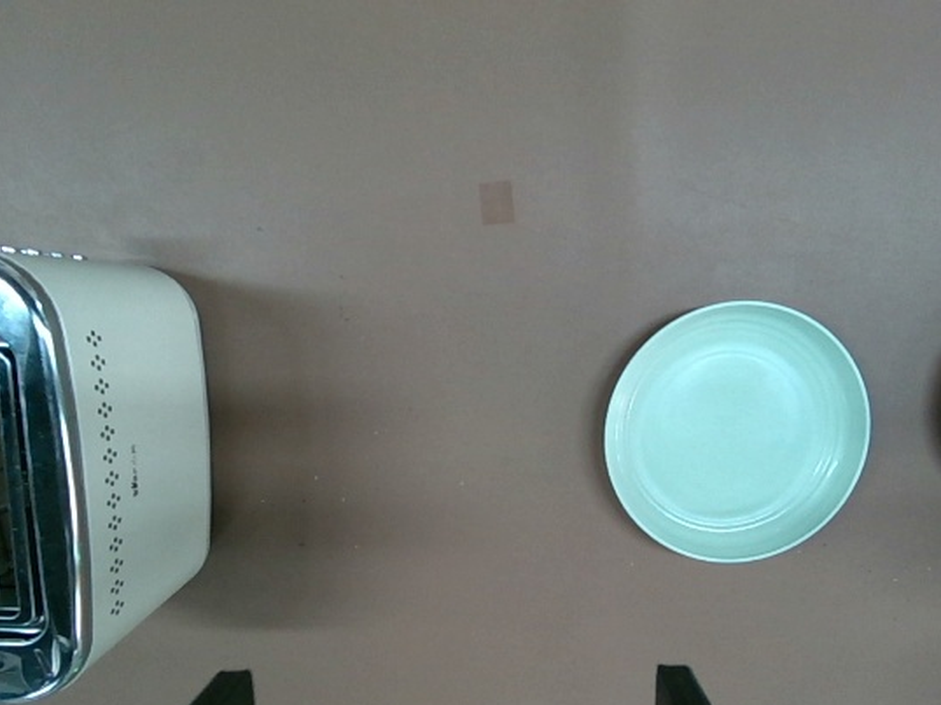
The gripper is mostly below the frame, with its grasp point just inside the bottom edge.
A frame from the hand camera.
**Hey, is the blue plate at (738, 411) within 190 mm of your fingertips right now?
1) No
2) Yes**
1

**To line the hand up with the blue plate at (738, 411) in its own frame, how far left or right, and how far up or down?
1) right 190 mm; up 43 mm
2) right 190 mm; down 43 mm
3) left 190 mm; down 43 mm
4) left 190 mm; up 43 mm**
1

